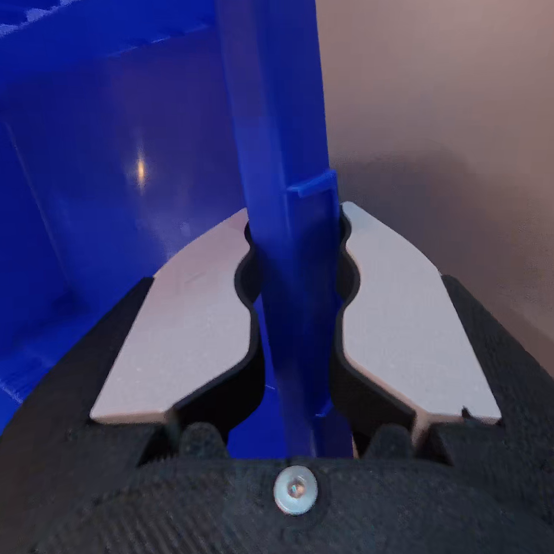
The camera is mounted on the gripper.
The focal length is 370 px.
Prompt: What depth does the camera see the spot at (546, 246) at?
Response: 15.8 centimetres.

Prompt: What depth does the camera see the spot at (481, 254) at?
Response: 17.9 centimetres.

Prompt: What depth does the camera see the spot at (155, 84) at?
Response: 16.1 centimetres.

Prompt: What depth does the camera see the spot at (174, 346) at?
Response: 7.8 centimetres.

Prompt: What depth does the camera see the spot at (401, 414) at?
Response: 6.6 centimetres.

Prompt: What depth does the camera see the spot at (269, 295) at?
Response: 11.7 centimetres.

